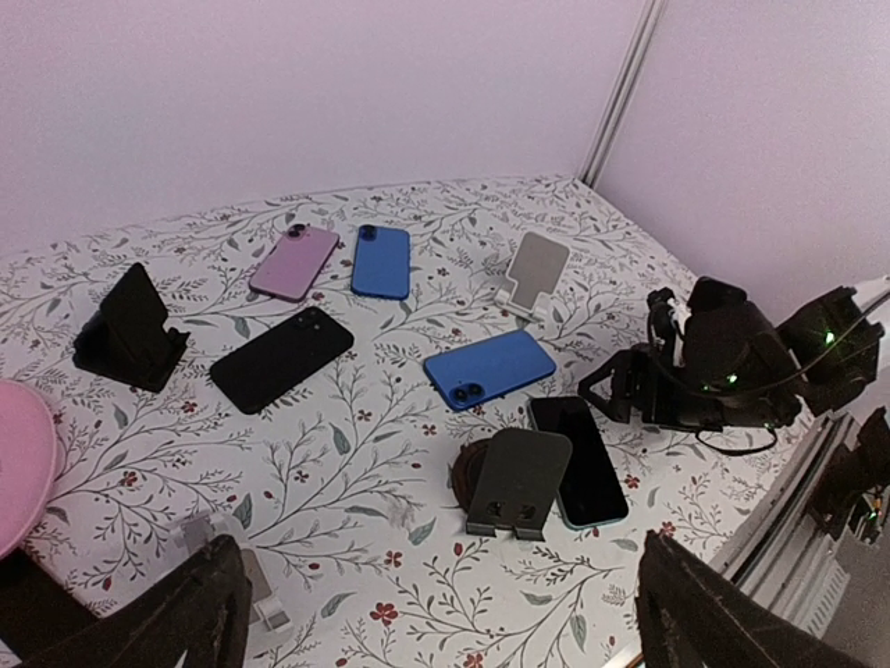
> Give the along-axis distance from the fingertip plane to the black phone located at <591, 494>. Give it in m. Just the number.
0.244
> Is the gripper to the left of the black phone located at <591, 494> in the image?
Yep
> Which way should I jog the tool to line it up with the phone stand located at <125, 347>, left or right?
left
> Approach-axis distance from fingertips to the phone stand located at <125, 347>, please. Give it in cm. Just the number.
24.7
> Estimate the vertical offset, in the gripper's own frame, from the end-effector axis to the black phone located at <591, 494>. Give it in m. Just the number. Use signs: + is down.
0.233
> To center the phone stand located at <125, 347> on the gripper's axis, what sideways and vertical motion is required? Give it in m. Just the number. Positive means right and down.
[-0.277, 0.080]
